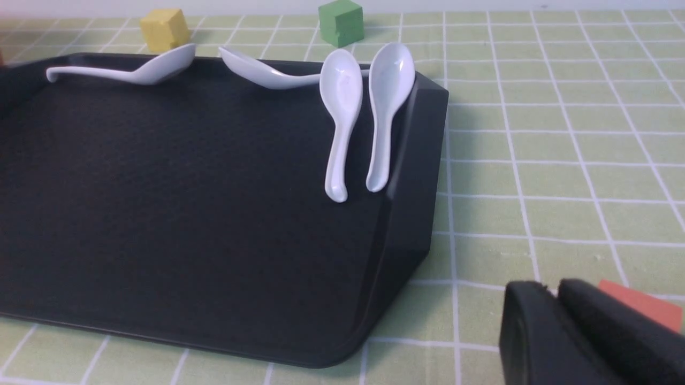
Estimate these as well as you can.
Input: So how far away from us is the spot at pixel (64,80) in this picture in centimeters? Tell me briefly.
Output: Looks like 49.4 centimeters.
Input: How far into the scene is the spot at pixel (516,34), counting from the camera in centimeters? Tell me briefly.
Output: Roughly 51.9 centimeters from the viewpoint.
Input: Which of the spot at pixel (374,190) and the spot at pixel (121,303) is at the front, depth-wise? Answer in a sentence.
Output: The spot at pixel (121,303) sits closer.
Input: What's the depth of the spot at pixel (492,169) in this frame in centimeters? Tell me briefly.
Output: Estimated at 36.2 centimeters.
Input: Depth reading at the spot at pixel (65,212) in centimeters? Tell me briefly.
Output: Roughly 35.0 centimeters.
Input: For this image, determine the depth of the spot at pixel (542,211). (Unit: centimeters) Answer in a sentence.
Output: The spot at pixel (542,211) sits about 32.6 centimeters away.
